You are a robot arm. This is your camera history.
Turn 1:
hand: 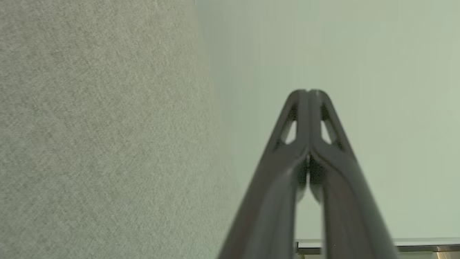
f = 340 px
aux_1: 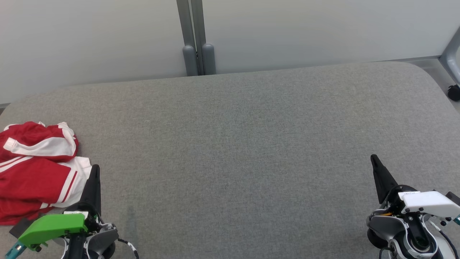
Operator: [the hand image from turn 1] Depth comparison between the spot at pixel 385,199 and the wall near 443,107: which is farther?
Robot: spot at pixel 385,199
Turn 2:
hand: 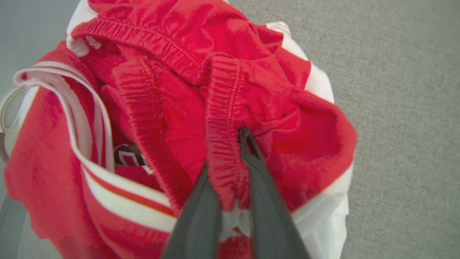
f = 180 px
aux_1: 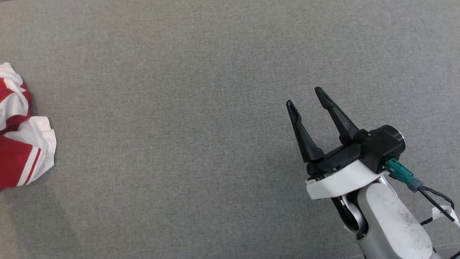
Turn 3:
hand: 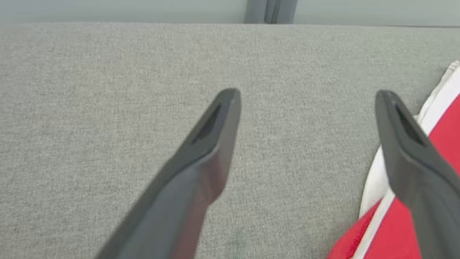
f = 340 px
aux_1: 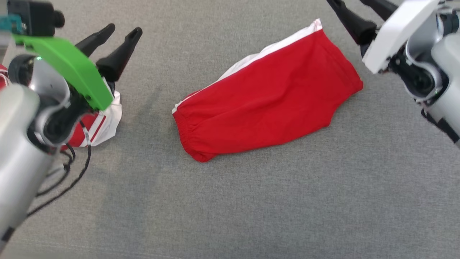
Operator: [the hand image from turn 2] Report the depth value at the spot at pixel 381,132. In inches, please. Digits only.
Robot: 5.5
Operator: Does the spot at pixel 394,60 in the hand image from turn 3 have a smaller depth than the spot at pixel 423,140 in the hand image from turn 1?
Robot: Yes
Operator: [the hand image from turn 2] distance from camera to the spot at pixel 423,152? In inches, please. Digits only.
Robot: 5.3
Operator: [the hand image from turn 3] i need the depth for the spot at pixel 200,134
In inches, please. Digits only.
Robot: 3.6
